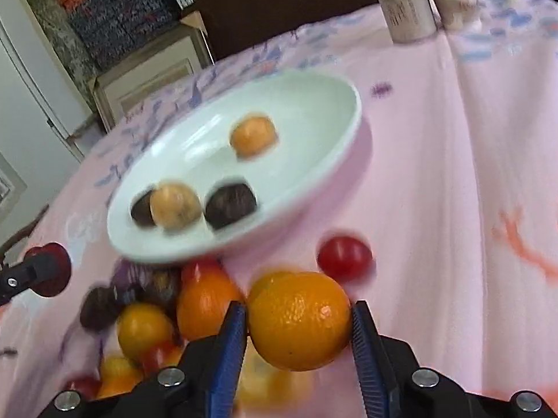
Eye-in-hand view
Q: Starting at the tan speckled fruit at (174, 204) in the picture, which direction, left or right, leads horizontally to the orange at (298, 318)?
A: right
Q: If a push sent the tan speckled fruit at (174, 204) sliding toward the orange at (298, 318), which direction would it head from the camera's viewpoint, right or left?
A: right
